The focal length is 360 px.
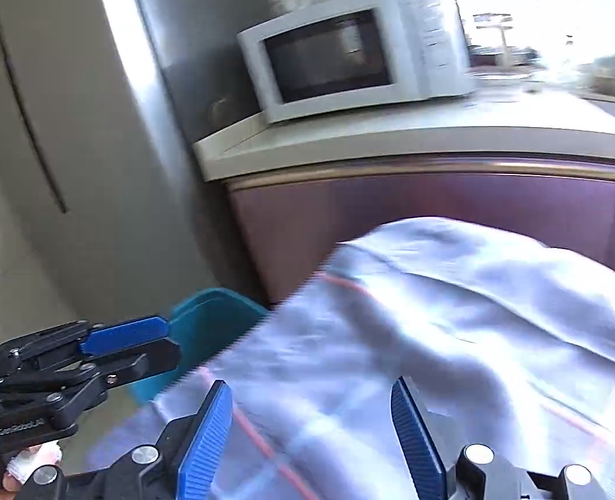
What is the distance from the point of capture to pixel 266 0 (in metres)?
0.913

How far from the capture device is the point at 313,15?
24.63 inches

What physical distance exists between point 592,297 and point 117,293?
43.34 inches

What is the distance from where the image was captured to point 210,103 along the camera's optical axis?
729 millimetres

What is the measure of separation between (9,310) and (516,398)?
1487 millimetres

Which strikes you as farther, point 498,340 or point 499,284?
point 499,284

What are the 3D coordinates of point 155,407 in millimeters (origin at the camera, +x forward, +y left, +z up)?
(260, 130, -130)

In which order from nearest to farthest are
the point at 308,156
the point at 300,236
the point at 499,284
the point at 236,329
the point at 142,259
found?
the point at 499,284 → the point at 236,329 → the point at 308,156 → the point at 300,236 → the point at 142,259

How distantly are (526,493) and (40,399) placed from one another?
0.629 ft

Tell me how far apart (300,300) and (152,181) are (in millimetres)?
475

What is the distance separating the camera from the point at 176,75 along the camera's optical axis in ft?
2.081

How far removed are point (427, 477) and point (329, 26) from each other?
2.507 ft

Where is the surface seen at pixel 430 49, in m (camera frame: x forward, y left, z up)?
(0.590, -0.234, 0.402)

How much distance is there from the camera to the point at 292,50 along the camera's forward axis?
0.697 metres

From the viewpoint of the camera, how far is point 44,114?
0.666m

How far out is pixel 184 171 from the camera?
0.671 meters

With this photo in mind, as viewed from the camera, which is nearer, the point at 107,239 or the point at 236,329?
the point at 236,329

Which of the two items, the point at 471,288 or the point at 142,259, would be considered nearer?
the point at 471,288

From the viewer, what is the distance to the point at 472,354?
22.0 cm

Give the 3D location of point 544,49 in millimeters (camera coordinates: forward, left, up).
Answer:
(747, -674, 619)

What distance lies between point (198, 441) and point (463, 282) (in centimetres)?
26.1

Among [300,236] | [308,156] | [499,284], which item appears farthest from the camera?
[300,236]

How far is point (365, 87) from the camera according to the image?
679 millimetres
